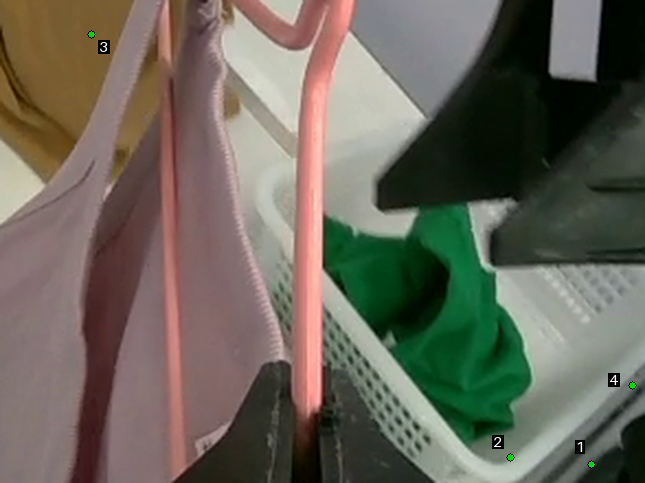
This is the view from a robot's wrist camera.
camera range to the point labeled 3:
579 mm.
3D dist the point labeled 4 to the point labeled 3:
584 mm.
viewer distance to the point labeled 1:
700 mm.
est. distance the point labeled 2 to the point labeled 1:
206 mm.
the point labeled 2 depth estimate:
530 mm.
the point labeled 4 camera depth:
817 mm.
